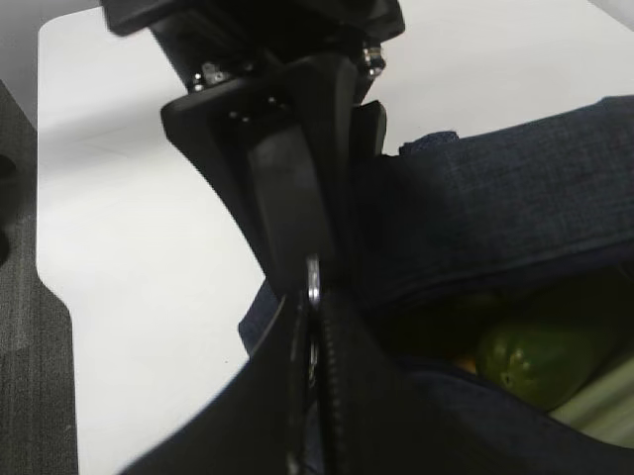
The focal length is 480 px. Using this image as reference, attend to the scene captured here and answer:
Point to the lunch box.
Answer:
[598,406]

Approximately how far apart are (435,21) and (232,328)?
0.422 metres

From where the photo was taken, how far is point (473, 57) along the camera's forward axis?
1.686 feet

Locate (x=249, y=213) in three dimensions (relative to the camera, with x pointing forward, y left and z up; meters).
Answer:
(0.140, 0.020, 0.002)

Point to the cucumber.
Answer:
[540, 351]

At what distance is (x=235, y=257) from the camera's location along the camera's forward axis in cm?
38.0

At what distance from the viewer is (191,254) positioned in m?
0.385

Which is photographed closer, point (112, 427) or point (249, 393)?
point (249, 393)

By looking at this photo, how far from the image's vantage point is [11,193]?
157.9 centimetres

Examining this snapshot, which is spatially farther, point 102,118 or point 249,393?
point 102,118

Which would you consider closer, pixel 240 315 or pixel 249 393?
pixel 249 393

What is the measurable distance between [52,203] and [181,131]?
355 millimetres

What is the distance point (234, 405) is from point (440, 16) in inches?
22.87

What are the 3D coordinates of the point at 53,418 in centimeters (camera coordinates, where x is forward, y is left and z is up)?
(112.0, 60.6, -45.5)

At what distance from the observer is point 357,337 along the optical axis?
0.301 feet

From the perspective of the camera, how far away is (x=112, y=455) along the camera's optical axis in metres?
0.298

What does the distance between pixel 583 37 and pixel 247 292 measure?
441mm

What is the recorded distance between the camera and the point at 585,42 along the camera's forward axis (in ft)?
1.674

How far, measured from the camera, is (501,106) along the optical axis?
464mm
